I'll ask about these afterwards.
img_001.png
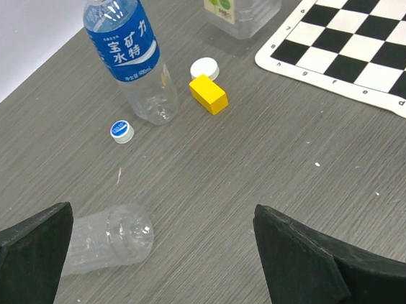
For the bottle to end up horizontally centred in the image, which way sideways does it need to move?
right
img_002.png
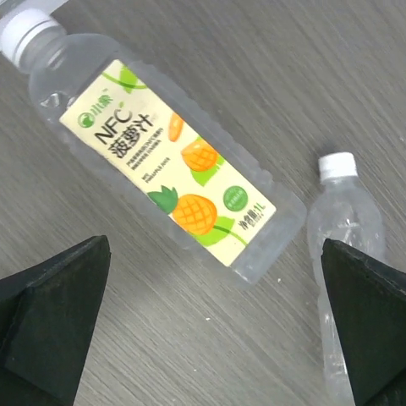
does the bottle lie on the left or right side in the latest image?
left
